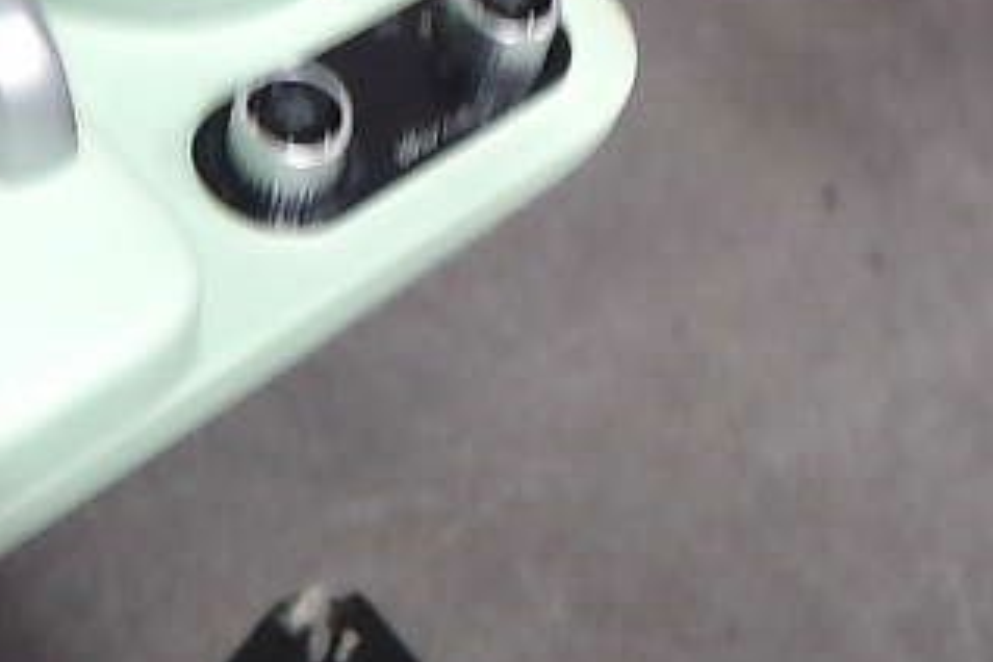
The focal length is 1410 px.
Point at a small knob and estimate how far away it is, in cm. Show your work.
Location: (291, 117)
Endpoints: (290, 70), (290, 220)
Span in the image = 220 - 70 = 150 px
True span: about 4.1 cm
Depth = focal length * true span / span in the image = 1410 * 4.1 / 150 = 38.5 cm
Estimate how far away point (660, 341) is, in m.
0.454
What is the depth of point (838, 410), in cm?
45.2
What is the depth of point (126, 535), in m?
0.388
